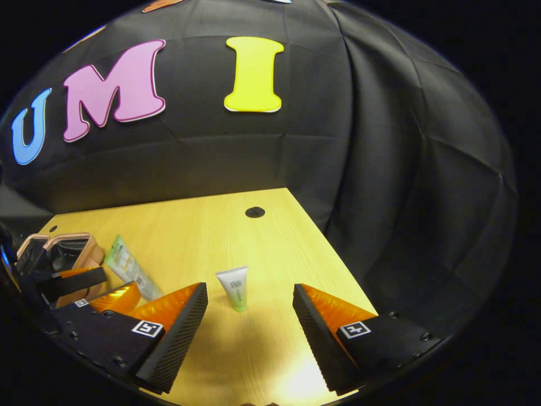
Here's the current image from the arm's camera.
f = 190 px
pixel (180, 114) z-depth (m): 0.373
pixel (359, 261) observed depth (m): 0.664
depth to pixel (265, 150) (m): 0.527
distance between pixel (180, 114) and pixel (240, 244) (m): 0.402
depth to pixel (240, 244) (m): 0.385
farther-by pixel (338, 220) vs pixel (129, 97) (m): 0.455
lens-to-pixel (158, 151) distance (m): 0.415
